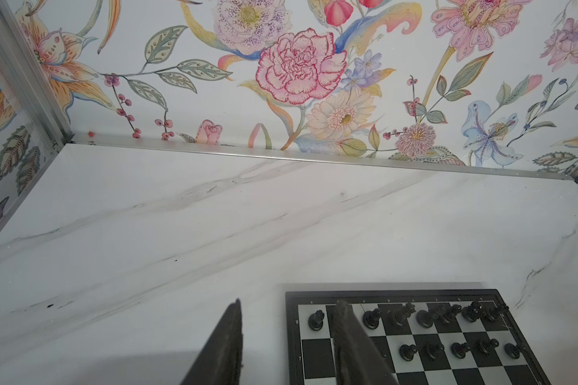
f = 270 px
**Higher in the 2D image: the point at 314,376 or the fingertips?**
the fingertips

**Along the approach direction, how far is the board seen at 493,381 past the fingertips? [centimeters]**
10.9 cm

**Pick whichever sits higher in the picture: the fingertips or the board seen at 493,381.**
the fingertips

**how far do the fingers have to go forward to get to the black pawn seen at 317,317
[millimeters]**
146 mm

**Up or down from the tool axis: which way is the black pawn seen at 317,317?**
down

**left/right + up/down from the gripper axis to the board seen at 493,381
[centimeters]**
24.4 cm to the right, 26.3 cm down

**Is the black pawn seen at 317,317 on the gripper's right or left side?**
right

